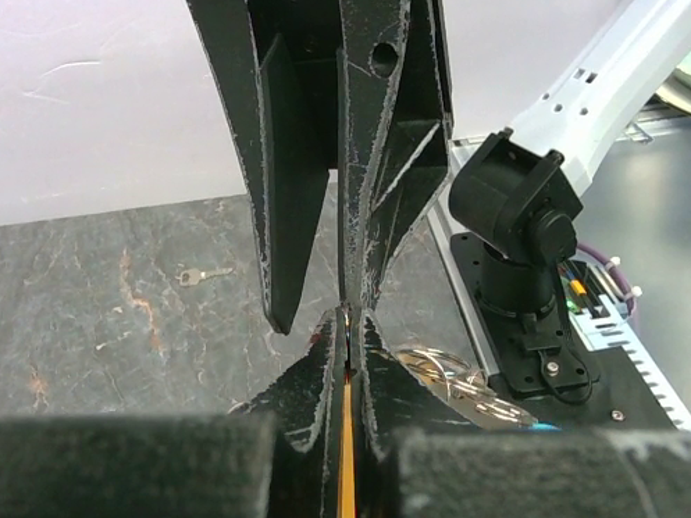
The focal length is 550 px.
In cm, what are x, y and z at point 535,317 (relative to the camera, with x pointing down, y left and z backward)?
(4.8, -15.6, -44.5)

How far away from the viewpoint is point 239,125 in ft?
0.549

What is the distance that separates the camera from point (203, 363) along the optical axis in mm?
464

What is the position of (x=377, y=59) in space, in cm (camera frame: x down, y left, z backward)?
(-5.6, -0.9, -15.1)

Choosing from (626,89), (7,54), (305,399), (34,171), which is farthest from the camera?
(34,171)

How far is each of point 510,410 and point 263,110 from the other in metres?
0.313

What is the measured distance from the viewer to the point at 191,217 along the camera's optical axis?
64.1 cm

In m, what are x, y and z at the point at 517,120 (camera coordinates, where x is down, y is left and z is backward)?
(-0.102, -0.126, -0.395)

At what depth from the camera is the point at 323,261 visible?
552mm

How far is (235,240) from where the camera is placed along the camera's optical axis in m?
0.597

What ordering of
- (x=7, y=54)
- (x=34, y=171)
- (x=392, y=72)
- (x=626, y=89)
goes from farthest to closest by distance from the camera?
(x=34, y=171), (x=7, y=54), (x=626, y=89), (x=392, y=72)

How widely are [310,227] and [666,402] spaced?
0.331m

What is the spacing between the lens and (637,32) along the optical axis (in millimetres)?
365

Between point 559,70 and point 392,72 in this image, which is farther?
point 559,70

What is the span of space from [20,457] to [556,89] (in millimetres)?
418

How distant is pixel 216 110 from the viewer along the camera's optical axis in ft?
2.157

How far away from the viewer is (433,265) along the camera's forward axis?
532 millimetres

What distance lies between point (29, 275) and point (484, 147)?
1.593 ft

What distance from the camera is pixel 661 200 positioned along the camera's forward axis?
0.573m

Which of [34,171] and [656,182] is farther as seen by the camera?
[34,171]

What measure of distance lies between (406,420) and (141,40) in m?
0.632

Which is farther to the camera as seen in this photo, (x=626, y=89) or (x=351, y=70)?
(x=626, y=89)

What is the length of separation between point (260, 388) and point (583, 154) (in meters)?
0.298
